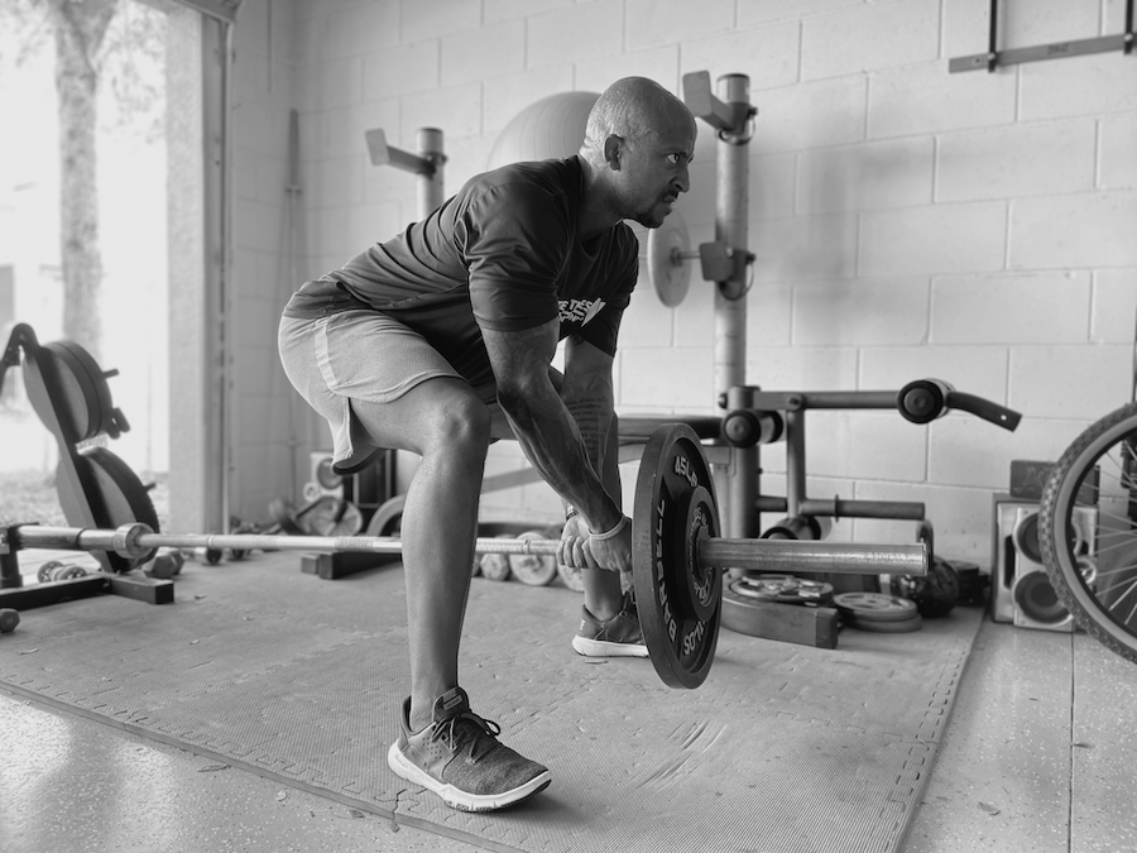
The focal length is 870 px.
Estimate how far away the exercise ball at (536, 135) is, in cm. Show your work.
Edges: (487, 168), (598, 95)
Real span ≈ 45.9 cm
Apparent span = √((598 − 487)² + (168 − 95)²) = 133 px
Depth = focal length × real span / apparent span = 870 × 45.9 / 133 = 300.2 cm
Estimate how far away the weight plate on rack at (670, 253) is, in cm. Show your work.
Edges: (672, 210), (672, 308)
Real span ≈ 34.0 cm
Apparent span = 308 − 210 = 98 px
Depth = focal length × real span / apparent span = 870 × 34.0 / 98 = 301.8 cm
